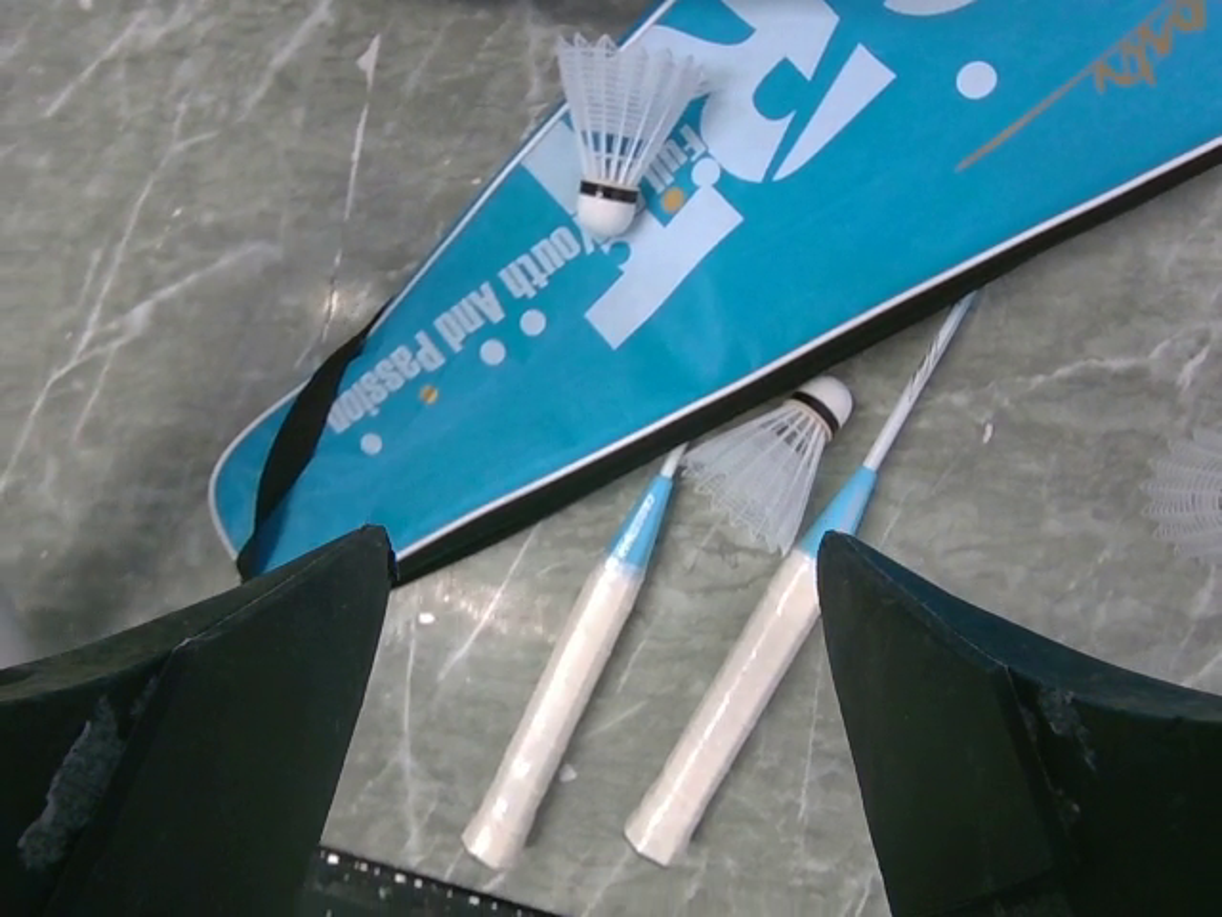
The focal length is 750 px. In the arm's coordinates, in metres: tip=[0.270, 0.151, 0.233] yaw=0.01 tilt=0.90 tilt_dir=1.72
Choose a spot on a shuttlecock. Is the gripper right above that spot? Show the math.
Shuttlecock: at (631, 94)
Where the gripper would land: (697, 499)
Gap right in the image ≈ -0.021 m
Gap up in the image ≈ 0.171 m
Image right, in the arm's axes = (cos(yaw), sin(yaw)) = (cos(0.01), sin(0.01)) = (1.000, 0.010)
Image up, in the arm's axes = (-sin(yaw), cos(yaw)) = (-0.010, 1.000)
Move = gap right × image right + gap up × image up = -0.021 × (1.000, 0.010) + 0.171 × (-0.010, 1.000) = (-0.023, 0.171) m
Target = tip + move = (0.270, 0.151) + (-0.023, 0.171) = (0.247, 0.322) m
Distance to move = √((-0.023)² + 0.171²) = 0.173 m
Lined up (within 0.02 m)? 0.173 ≥ 0.02, so no
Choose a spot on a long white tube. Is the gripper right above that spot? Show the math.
Long white tube: at (493, 839)
Where the gripper would land: (697, 499)
Gap right in the image ≈ -0.095 m
Gap up in the image ≈ -0.162 m
Image right, in the arm's axes = (cos(yaw), sin(yaw)) = (cos(0.01), sin(0.01)) = (1.000, 0.010)
Image up, in the arm's axes = (-sin(yaw), cos(yaw)) = (-0.010, 1.000)
Move = gap right × image right + gap up × image up = -0.095 × (1.000, 0.010) + (-0.162) × (-0.010, 1.000) = (-0.093, -0.163) m
Target = tip + move = (0.270, 0.151) + (-0.093, -0.163) = (0.177, -0.012) m
Distance to move = √((-0.093)² + (-0.163)²) = 0.188 m
Lined up (within 0.02 m)? 0.188 ≥ 0.02, so no
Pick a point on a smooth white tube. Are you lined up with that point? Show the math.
Smooth white tube: at (659, 830)
Where the gripper would land: (697, 499)
Gap right in the image ≈ -0.015 m
Gap up in the image ≈ -0.152 m
Image right, in the arm's axes = (cos(yaw), sin(yaw)) = (cos(0.01), sin(0.01)) = (1.000, 0.010)
Image up, in the arm's axes = (-sin(yaw), cos(yaw)) = (-0.010, 1.000)
Move = gap right × image right + gap up × image up = -0.015 × (1.000, 0.010) + (-0.152) × (-0.010, 1.000) = (-0.013, -0.152) m
Target = tip + move = (0.270, 0.151) + (-0.013, -0.152) = (0.257, -0.001) m
Distance to move = √((-0.013)² + (-0.152)²) = 0.153 m
Lined up (within 0.02 m)? 0.153 ≥ 0.02, so no
